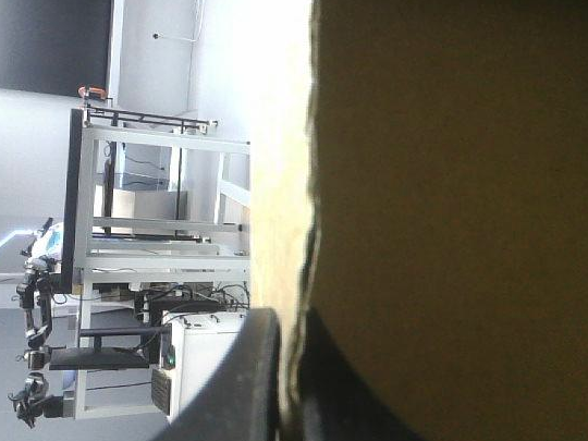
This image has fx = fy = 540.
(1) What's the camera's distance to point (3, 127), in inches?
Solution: The camera is 165.3 inches from point (3, 127).
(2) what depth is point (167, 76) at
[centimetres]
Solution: It's 475.0 centimetres away.
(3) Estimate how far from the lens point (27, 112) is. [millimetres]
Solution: The camera is 4258 millimetres from point (27, 112).
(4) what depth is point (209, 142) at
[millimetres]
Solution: 2714 millimetres.
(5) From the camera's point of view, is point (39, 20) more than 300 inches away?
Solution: no
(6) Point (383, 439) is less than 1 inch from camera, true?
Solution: no
